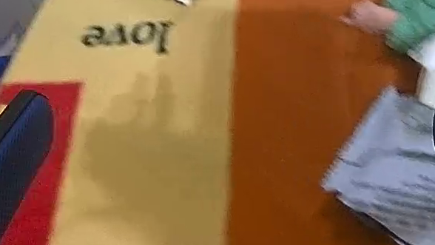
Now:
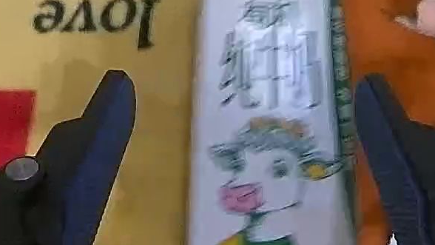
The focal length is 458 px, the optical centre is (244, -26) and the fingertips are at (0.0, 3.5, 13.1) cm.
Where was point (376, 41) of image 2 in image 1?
[333, 43]
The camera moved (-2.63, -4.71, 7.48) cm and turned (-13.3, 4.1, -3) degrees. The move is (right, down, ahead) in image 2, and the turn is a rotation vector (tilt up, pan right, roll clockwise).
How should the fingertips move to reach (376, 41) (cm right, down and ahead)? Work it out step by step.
Same point in image 1: (333, 43)
Lens distortion: small
With the camera's turn undone = (333, 43) rotated by (13.3, -4.1, 3) degrees = (298, -60)
Parallax in y = -60 - 41 = -101 px
Pixels from centre = -60 - (-26) = -34 px
Depth = (focal length × move down - pixels from centre × move ahead) / parallax = (458 × (-4.71) - (-34) × 7.48) / (-101) = (-2157.18 - (-254.32)) / (-101) = -1902.86 / (-101) = 18.8 cm
Right of the camera ≈ 5.7 cm
Down from the camera ≈ 2.9 cm
From the fingertips = (right, down, depth) - fingertips = (5.7, 2.9, 18.8) - (0.0, 3.5, 13.1) = (5.7, -0.6, 5.7) cm
Between the fingers? no
